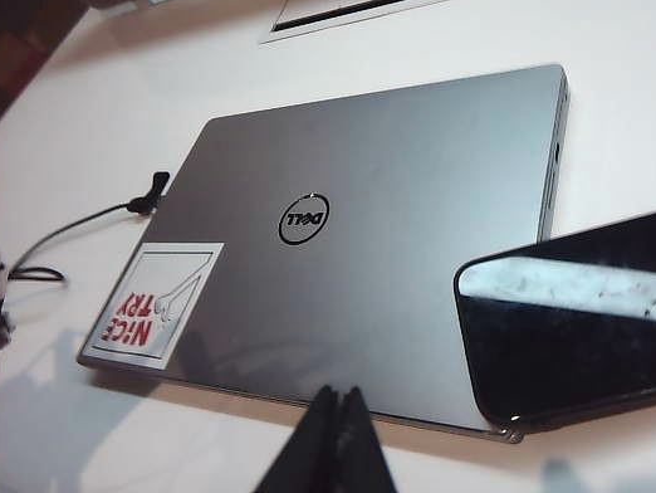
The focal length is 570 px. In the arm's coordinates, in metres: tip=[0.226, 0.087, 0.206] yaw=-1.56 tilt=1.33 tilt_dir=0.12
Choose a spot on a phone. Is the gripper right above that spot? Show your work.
Phone: pixel (641, 306)
Going straight down, the gripper lands: below the picture
Offset right in the picture ≈ 0.053 m
Offset up in the picture ≈ 0.097 m
Picture right, in the arm's axes = (cos(yaw), sin(yaw)) = (cos(-1.56), sin(-1.56)) = (0.011, -1.000)
Picture up, in the arm's axes = (-sin(yaw), cos(yaw)) = (1.000, 0.011)
Move = offset right × picture right + offset up × picture up = 0.053 × (0.011, -1.000) + 0.097 × (1.000, 0.011) = (0.098, -0.052) m
New position = tip + move = (0.226, 0.087) + (0.098, -0.052) = (0.324, 0.035) m
Length of the move = √(0.098² + (-0.052)²) = 0.111 m
Lined up (within 0.02 m)? 0.111 ≥ 0.02, so no
